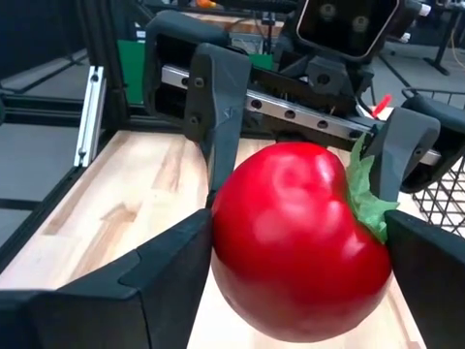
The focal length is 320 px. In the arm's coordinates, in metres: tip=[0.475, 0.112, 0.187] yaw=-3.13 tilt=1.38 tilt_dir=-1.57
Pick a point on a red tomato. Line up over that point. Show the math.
Red tomato: pixel (300, 262)
Spot straight below the gripper: (307, 227)
Error right in the picture ≈ -0.004 m
Error up in the picture ≈ -0.021 m
Picture right, in the arm's axes = (cos(yaw), sin(yaw)) = (cos(-3.13), sin(-3.13)) = (-1.000, -0.012)
Picture up, in the arm's axes = (-sin(yaw), cos(yaw)) = (0.012, -1.000)
Move = error right × picture right + error up × picture up = -0.004 × (-1.000, -0.012) + (-0.021) × (0.012, -1.000) = (0.004, 0.021) m
New position = tip + move = (0.475, 0.112) + (0.004, 0.021) = (0.479, 0.133) m
Distance to move = √(0.004² + 0.021²) = 0.021 m
Lined up to begin with (within 0.02 m)? 0.021 ≥ 0.02, so no
